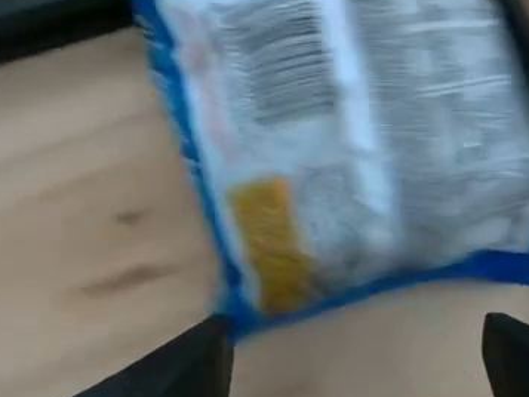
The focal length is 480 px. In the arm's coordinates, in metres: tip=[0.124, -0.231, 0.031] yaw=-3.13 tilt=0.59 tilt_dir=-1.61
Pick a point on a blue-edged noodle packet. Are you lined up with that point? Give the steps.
Blue-edged noodle packet: at (359, 134)
Going straight down, the gripper lands at: (343, 340)
Offset right in the image ≈ 0.001 m
Offset up in the image ≈ 0.052 m
Image right, in the arm's axes = (cos(yaw), sin(yaw)) = (cos(-3.13), sin(-3.13)) = (-1.000, -0.012)
Image up, in the arm's axes = (-sin(yaw), cos(yaw)) = (0.012, -1.000)
Move = offset right · image right + offset up · image up = 0.001 · (-1.000, -0.012) + 0.052 · (0.012, -1.000) = (0.000, -0.052) m
New position = tip + move = (0.124, -0.231) + (0.000, -0.052) = (0.124, -0.283) m
Distance to move = √(0.000² + (-0.052)²) = 0.052 m
Lined up (within 0.02 m)? 0.052 ≥ 0.02, so no
